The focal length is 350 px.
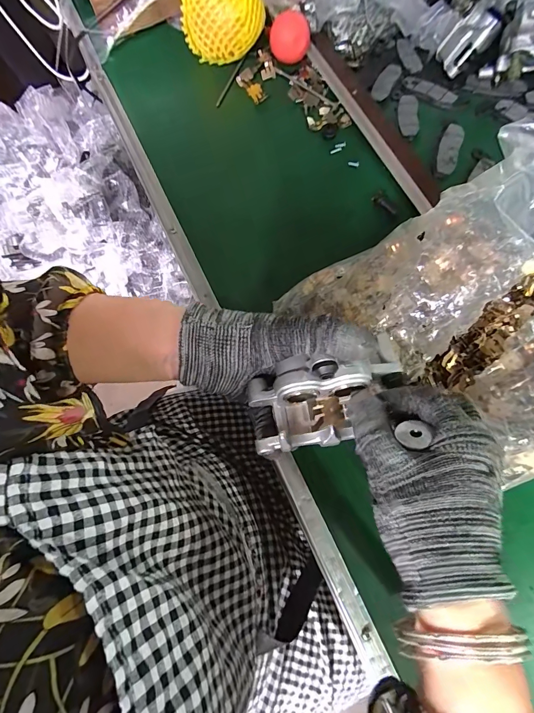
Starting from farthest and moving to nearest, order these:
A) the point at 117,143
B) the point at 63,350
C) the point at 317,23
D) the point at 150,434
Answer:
the point at 117,143 → the point at 317,23 → the point at 150,434 → the point at 63,350

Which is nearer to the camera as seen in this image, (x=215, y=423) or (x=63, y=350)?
(x=63, y=350)

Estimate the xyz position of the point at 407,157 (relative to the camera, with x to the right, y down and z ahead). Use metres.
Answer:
(0.168, -0.239, 0.422)

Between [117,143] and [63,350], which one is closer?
[63,350]

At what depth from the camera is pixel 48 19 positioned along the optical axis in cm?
52.8

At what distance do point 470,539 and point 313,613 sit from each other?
0.328 meters

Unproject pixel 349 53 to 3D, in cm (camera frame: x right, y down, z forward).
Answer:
(11.4, -41.8, 48.8)

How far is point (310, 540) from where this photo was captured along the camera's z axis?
31.6 cm

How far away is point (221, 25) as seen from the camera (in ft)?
1.373

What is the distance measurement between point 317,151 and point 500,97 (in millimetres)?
245

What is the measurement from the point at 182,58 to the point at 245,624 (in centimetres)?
65.1

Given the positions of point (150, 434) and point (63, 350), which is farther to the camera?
point (150, 434)

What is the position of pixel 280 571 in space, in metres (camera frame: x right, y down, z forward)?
(0.014, 0.228, 0.373)

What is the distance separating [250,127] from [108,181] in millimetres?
330

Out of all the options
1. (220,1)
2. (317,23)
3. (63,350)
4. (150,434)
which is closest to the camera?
(63,350)

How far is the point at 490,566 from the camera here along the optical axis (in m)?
0.163

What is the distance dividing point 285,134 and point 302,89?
0.181ft

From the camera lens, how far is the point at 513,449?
0.278 m

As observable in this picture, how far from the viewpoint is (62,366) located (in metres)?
0.253

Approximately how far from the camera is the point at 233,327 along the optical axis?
21.6 centimetres

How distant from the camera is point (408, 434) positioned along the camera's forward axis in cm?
21.0

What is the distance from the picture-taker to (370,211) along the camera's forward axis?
1.381ft

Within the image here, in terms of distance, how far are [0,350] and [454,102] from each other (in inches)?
22.16
